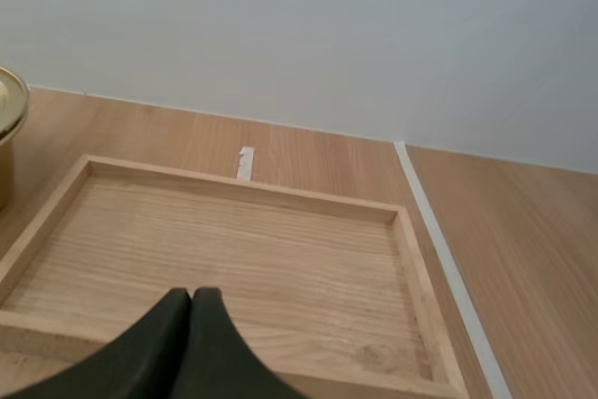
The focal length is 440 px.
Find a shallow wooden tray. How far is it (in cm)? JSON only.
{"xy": [322, 275], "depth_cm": 29.5}
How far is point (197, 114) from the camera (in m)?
0.48
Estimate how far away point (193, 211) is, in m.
0.33
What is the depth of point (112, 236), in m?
0.30
